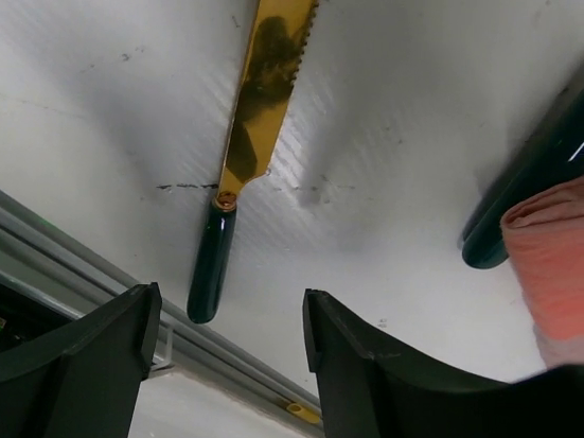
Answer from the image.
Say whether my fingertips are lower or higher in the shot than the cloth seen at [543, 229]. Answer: lower
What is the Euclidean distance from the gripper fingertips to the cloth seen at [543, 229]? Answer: 3.9 in
